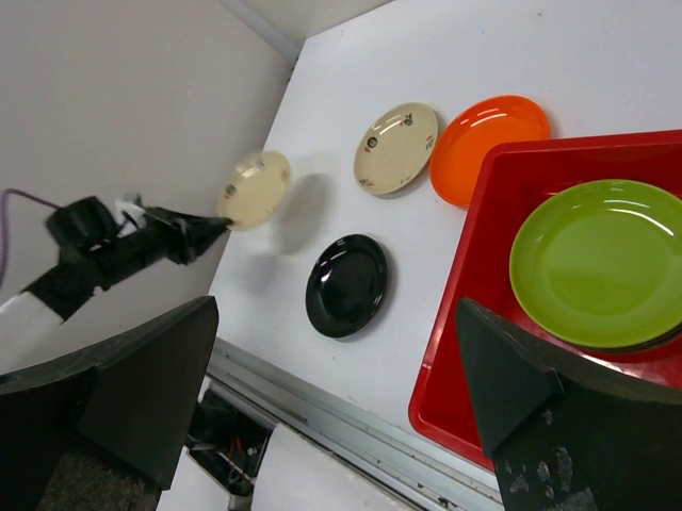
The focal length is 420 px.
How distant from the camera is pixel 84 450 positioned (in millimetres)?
79

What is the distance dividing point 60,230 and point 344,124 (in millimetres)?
465

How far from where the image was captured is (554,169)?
400 millimetres

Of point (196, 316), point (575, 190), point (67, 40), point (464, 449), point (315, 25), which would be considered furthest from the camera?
point (315, 25)

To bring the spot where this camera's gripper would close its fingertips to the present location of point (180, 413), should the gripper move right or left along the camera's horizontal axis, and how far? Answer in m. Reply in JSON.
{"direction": "left", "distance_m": 0.043}

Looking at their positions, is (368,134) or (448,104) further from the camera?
(368,134)

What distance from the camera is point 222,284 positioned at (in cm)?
84.4

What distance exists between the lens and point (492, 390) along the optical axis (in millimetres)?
107

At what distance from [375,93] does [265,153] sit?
0.706 ft

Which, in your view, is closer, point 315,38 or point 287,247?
point 287,247

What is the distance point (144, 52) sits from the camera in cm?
79.9

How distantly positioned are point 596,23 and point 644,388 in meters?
0.55

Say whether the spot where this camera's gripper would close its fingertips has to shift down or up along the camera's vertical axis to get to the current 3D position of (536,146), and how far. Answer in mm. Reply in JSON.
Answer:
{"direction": "up", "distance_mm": 118}

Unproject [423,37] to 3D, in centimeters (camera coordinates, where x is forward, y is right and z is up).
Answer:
(68.1, 12.0, 35.2)

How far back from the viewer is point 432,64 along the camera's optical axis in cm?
64.4

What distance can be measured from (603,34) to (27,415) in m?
0.59

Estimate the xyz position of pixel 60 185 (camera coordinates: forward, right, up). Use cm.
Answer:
(72.3, -50.7, 11.7)

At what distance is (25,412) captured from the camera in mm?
65

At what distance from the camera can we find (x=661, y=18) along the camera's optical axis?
429 millimetres

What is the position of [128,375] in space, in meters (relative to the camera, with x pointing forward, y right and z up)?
(0.093, -0.050, -0.028)

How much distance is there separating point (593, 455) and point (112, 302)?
34.78 inches

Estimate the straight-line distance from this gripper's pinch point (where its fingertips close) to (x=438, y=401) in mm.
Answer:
276

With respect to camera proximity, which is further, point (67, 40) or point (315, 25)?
point (315, 25)

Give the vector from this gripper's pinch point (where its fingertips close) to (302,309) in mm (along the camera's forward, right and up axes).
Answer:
(503, -69, -69)

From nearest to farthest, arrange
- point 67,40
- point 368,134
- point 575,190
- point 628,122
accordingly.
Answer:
1. point 575,190
2. point 628,122
3. point 368,134
4. point 67,40

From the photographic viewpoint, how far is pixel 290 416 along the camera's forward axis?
0.59 m

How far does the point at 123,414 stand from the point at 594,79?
1.754ft
